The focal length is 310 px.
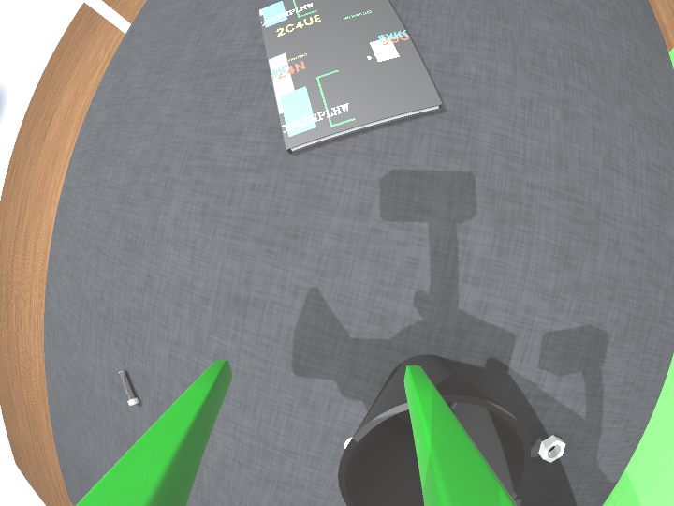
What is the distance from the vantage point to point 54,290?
30.3 cm

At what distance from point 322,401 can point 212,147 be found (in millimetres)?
235

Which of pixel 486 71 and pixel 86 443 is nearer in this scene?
pixel 486 71

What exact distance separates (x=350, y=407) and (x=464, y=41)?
0.32m

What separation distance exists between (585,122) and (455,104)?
4.75 inches

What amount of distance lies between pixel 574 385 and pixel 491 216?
15.3cm

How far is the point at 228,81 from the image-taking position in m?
0.25

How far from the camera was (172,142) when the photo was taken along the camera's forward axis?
26.2cm

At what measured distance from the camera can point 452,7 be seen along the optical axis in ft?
0.69

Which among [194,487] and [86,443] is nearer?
[194,487]

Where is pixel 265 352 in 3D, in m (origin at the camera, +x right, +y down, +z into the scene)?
(-0.056, 0.078, 0.228)

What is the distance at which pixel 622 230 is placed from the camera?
0.566ft

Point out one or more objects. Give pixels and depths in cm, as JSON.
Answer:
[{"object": "nut", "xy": [554, 452], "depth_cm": 16.9}, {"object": "book", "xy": [342, 68], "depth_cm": 21.9}, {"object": "cup", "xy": [393, 447], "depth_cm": 16.5}, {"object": "bolt", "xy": [128, 389], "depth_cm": 25.1}]

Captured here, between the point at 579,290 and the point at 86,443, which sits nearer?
the point at 579,290

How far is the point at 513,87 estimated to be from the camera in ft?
0.65

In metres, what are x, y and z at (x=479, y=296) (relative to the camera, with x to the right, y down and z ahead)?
(0.100, 0.030, 0.198)

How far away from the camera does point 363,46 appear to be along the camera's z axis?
217 millimetres

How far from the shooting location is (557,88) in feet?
0.62
